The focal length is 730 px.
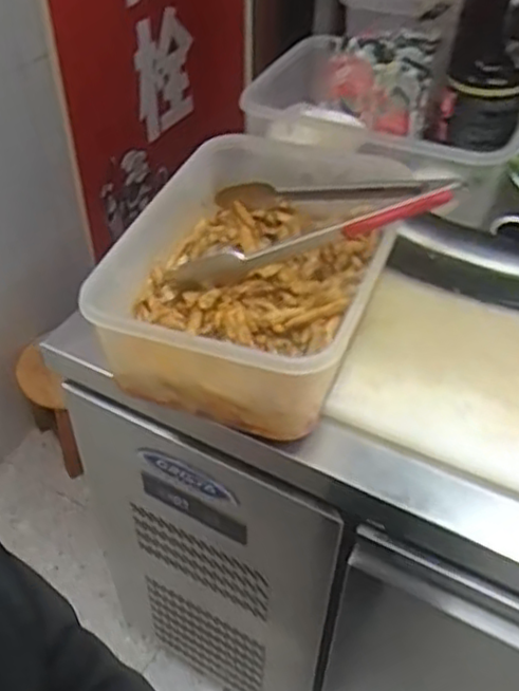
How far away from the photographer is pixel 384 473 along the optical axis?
0.683 meters

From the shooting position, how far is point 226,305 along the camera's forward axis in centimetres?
74.6

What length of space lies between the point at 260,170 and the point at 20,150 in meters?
0.880

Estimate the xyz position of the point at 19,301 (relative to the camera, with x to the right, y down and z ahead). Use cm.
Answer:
(-64.0, -11.0, 187.1)

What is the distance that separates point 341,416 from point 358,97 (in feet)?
1.691

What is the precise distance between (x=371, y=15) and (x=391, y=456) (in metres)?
0.650

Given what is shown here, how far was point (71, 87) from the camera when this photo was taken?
1495mm

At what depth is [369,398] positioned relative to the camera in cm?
70.7

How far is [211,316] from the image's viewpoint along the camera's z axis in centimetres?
73.3

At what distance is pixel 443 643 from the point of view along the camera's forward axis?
116.8 centimetres

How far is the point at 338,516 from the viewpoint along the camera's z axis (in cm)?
71.4

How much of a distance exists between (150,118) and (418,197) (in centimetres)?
107.1

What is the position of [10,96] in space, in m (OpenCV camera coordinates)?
(-0.493, -0.480, 1.413)

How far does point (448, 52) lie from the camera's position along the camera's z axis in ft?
3.160

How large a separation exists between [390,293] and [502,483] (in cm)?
23.5

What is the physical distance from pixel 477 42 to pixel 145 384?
55.7 cm

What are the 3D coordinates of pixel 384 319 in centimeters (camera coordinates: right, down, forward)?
(12.5, -2.3, 78.4)

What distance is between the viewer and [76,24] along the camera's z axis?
139.4cm
